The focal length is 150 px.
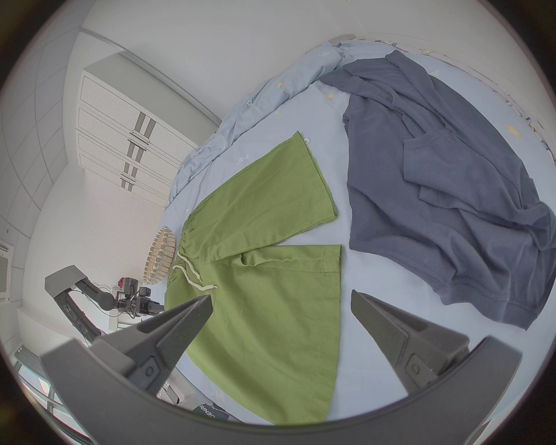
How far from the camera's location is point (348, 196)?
0.199m

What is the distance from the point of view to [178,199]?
0.948 metres

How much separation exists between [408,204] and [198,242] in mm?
428

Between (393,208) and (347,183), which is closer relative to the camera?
(393,208)

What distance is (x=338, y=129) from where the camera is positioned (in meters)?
0.262

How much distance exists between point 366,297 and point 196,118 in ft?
6.127

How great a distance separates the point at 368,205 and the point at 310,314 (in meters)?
0.151

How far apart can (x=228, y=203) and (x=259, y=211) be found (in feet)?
0.474

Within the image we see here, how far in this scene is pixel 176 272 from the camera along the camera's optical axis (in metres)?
0.385

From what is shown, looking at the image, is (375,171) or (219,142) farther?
(219,142)

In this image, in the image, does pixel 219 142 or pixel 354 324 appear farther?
pixel 219 142

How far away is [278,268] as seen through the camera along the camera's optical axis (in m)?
0.217

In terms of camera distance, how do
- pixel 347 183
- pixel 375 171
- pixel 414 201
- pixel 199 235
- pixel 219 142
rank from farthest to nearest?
pixel 219 142 → pixel 199 235 → pixel 347 183 → pixel 375 171 → pixel 414 201

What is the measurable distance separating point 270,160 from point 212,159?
1.727 feet

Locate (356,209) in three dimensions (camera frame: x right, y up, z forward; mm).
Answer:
(102, 18, 180)

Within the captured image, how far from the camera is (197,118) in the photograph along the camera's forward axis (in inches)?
50.02

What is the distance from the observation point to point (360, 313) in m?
0.074

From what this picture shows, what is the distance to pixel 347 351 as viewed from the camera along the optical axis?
0.126 metres

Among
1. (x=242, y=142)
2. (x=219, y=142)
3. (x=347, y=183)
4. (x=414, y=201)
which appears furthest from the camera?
(x=219, y=142)

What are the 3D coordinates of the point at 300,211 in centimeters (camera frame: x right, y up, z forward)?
(3.7, 1.8, 23.4)

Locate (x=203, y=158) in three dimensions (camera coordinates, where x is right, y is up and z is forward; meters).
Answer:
(-0.426, 0.371, 0.770)

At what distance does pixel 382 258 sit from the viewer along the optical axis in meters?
0.144
